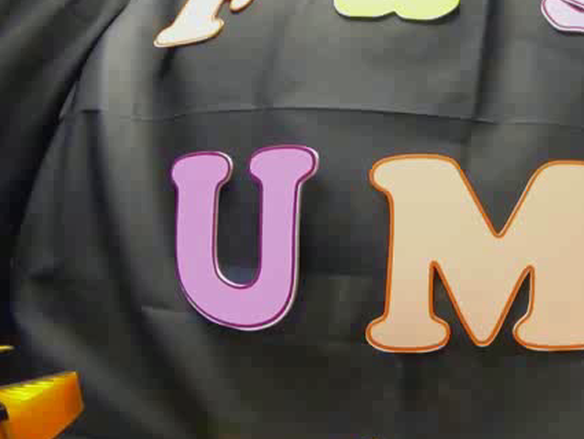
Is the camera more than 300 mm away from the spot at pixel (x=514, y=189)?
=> Yep
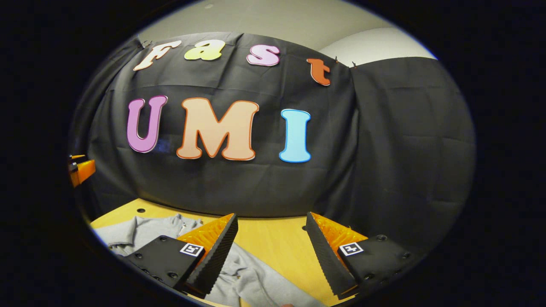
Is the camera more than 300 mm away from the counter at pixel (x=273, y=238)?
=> Yep
